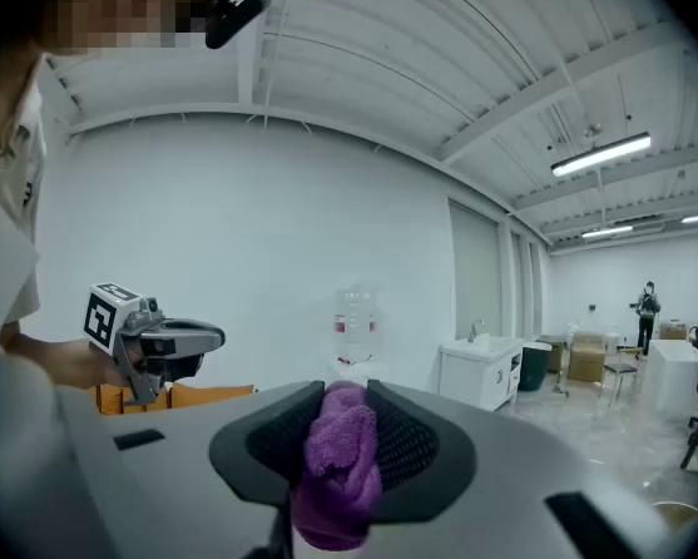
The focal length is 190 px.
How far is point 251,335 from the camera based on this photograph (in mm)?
1148

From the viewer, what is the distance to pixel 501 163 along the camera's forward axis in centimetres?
182.8

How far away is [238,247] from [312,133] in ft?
4.046

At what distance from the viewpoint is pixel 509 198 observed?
254.3cm

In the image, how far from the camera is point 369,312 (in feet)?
3.679

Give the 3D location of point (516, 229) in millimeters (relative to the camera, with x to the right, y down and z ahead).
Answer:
(3268, -1014, 2930)

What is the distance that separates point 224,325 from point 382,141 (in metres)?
2.037

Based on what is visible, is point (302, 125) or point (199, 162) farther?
point (302, 125)

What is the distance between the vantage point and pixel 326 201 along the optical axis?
4.847ft

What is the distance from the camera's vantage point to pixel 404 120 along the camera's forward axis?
1532 mm

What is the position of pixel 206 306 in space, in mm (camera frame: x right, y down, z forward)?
(-930, 165, 1059)

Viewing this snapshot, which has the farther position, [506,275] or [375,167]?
[506,275]

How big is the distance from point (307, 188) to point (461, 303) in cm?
221.7

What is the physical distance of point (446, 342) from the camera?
1826 mm

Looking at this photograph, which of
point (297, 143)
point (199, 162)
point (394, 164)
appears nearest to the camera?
point (199, 162)

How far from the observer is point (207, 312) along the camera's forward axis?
1.057m

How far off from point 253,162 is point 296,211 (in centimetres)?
54.3
